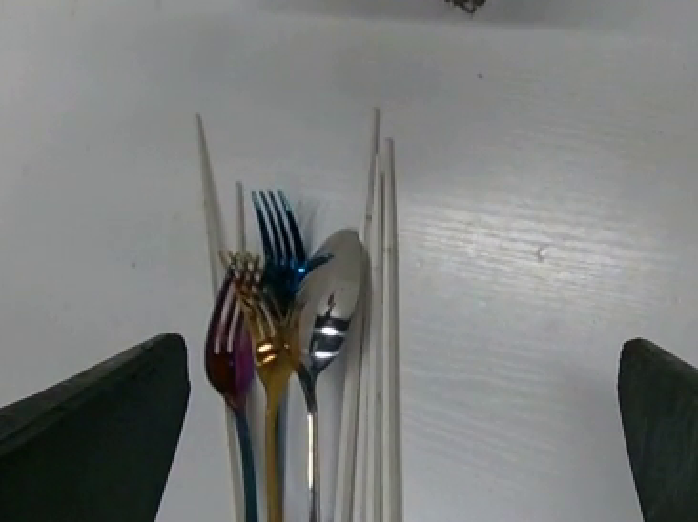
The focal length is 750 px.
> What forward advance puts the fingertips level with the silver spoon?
127 millimetres.
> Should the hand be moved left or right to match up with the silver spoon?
Left.
